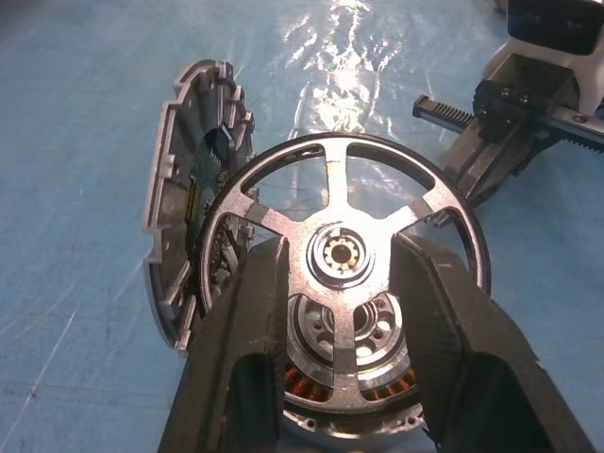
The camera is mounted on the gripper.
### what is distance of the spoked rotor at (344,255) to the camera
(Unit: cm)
10.3

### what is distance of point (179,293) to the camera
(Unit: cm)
10.0

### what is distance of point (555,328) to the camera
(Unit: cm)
18.5

